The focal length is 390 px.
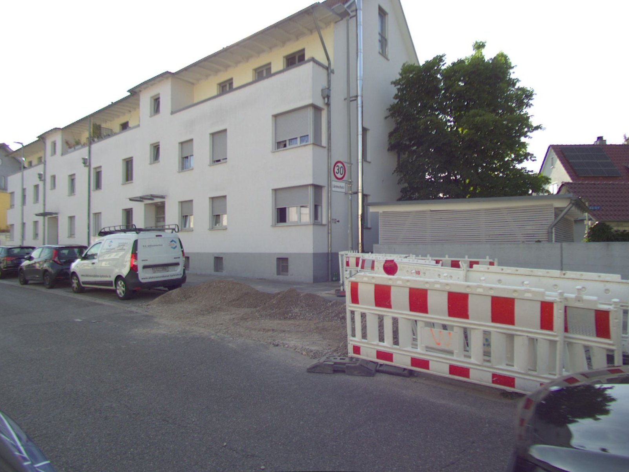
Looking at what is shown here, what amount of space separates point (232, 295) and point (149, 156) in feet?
44.9

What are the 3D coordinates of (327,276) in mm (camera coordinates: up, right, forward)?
(-1414, 480, 14043)

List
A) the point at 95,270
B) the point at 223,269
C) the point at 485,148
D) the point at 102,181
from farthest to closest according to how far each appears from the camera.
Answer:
the point at 102,181
the point at 223,269
the point at 485,148
the point at 95,270

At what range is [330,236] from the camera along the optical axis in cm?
1402

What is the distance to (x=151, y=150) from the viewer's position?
66.9ft

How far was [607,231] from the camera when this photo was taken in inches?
729

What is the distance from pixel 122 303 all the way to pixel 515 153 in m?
15.6

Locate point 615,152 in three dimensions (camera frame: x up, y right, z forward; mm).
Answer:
(6128, 22743, 29185)

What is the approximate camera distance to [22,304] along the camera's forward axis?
10045mm

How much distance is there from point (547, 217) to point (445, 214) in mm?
2470

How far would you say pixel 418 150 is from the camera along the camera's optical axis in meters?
17.0

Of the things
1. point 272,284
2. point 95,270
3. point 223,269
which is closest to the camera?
point 95,270

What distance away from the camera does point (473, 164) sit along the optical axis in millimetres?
16030

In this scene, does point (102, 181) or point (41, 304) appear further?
point (102, 181)

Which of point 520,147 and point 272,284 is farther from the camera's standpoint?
point 520,147

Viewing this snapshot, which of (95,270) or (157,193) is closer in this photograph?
(95,270)

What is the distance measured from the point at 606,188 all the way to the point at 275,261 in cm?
1813

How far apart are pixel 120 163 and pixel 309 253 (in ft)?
47.6

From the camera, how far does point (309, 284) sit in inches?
521

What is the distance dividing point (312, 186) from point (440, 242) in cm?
494

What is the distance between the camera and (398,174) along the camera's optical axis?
18.7 m

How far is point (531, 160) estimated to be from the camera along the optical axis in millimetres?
16267

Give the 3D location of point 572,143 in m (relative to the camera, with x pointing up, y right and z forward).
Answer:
(6.91, 19.91, 29.90)
